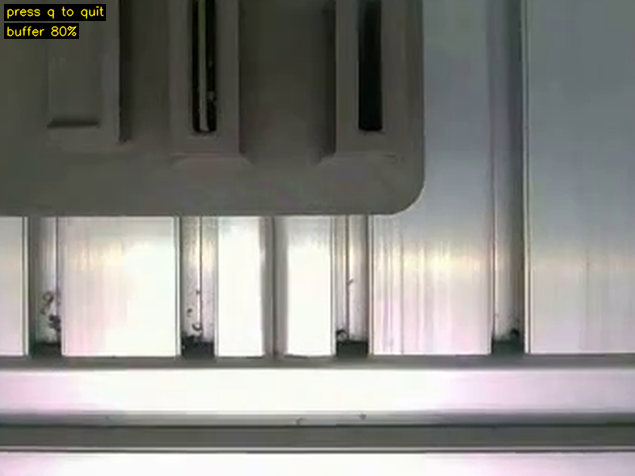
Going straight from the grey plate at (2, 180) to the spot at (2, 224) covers 1.4 cm.
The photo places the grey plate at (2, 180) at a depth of 17.7 cm.
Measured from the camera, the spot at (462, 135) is 19.1 cm away.
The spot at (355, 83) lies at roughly 16.0 cm from the camera.
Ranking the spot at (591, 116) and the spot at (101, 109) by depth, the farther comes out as the spot at (591, 116).
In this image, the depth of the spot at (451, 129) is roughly 19.1 cm.
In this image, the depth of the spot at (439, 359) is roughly 19.7 cm.
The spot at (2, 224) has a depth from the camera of 18.5 cm.
